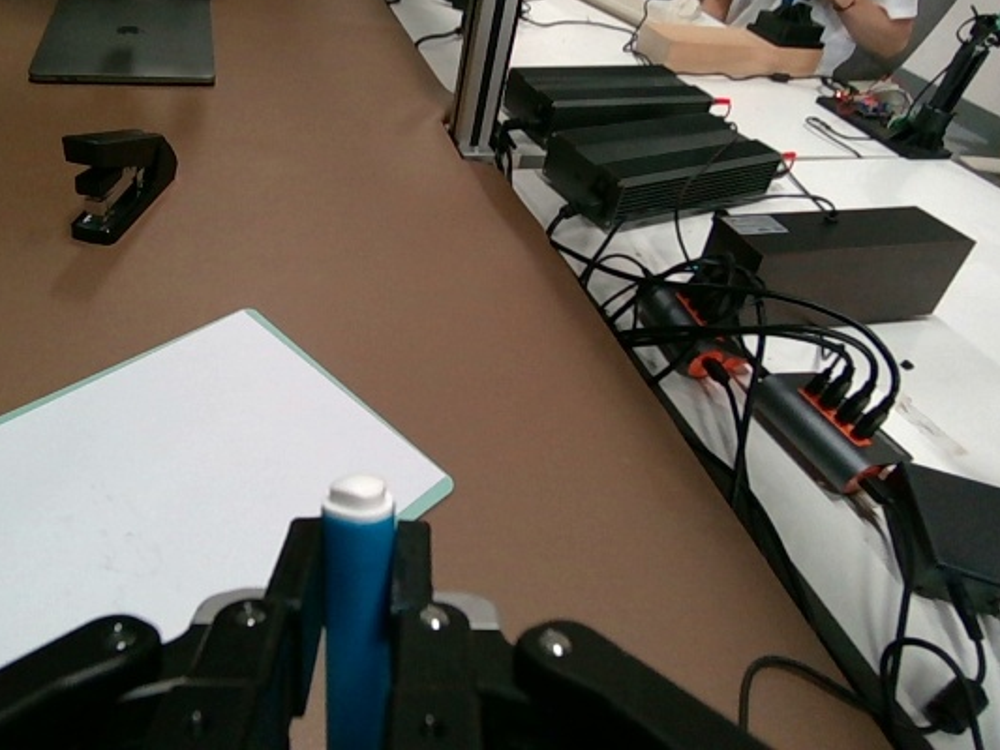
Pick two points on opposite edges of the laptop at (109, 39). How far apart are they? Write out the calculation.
Physical size ≈ 21.1 cm
Edge pixels: (42, 39), (211, 39)
Size in the image = 211 − 42 = 169 px
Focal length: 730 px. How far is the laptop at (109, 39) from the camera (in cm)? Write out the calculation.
Depth = focal length × physical size ÷ size in the image = 730 × 21.1 ÷ 169 = 91.1 cm
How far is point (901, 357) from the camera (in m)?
0.638
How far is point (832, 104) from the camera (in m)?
1.137
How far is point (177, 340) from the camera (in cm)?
52.8
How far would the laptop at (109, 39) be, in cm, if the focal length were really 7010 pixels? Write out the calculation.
Depth = focal length × physical size ÷ size in the image = 7010 × 21.1 ÷ 169 = 875.2 cm
